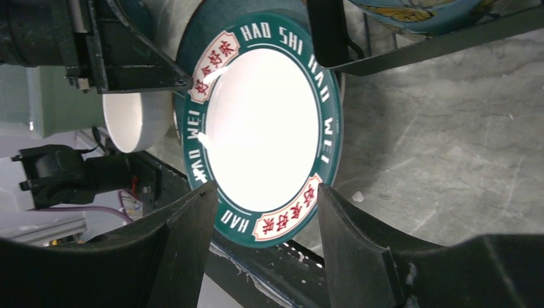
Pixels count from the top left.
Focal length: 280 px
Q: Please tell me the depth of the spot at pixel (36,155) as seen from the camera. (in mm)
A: 389 mm
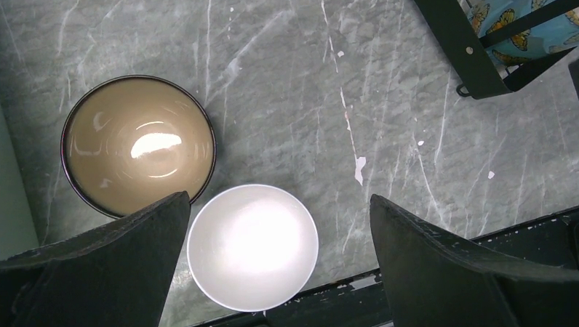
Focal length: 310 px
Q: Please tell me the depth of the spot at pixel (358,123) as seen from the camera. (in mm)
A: 362 mm
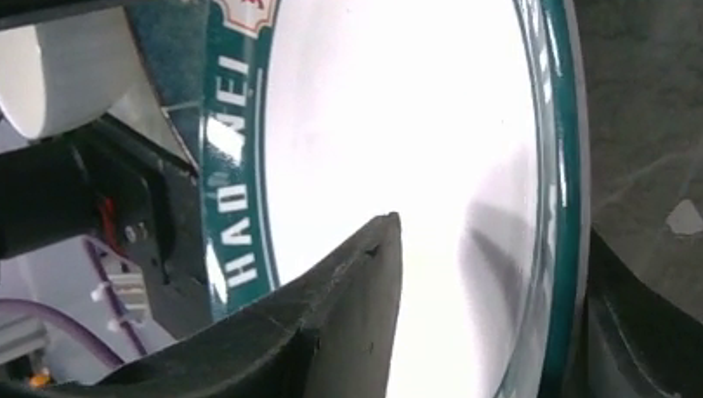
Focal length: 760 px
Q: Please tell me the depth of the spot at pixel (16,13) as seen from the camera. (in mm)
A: 237 mm
